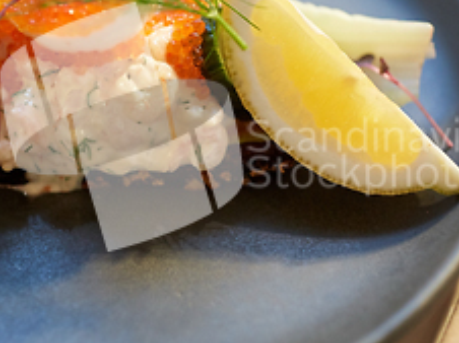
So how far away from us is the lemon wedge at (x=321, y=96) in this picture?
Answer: 25.2cm
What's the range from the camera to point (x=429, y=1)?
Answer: 29.1cm
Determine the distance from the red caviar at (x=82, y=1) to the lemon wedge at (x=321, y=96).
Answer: 6.6cm
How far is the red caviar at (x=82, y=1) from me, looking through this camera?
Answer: 24.9cm
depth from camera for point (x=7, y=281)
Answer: 23.1cm
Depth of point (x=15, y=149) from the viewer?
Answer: 25.2cm
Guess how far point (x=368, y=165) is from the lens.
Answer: 24.7cm
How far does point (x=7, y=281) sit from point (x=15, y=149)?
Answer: 3.7cm
